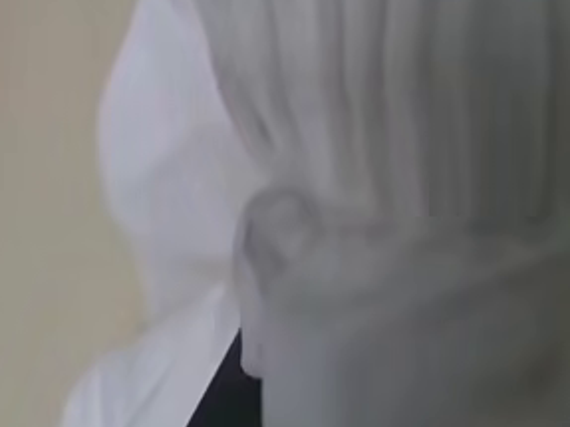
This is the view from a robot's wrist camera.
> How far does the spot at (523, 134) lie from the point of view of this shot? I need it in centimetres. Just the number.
7.9
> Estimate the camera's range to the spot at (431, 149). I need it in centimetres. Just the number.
7.9
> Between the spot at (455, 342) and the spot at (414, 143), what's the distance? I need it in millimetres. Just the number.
20
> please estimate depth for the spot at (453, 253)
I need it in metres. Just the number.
0.077
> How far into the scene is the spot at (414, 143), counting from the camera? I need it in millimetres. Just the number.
79
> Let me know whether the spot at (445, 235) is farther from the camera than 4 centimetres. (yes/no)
Yes.
